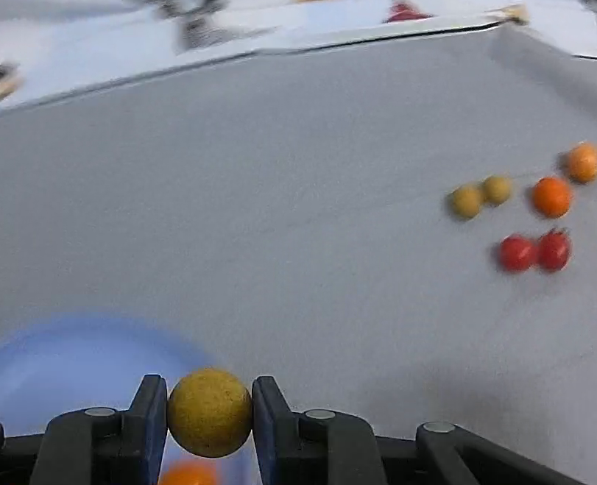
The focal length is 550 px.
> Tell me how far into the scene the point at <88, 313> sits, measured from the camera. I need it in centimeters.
37.1 cm.
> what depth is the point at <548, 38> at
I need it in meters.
0.628 m.
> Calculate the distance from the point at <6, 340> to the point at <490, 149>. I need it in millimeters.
459 mm.
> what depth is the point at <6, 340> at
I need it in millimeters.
316 mm.
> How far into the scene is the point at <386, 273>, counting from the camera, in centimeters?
42.2 cm.
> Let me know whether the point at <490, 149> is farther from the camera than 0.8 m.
No.
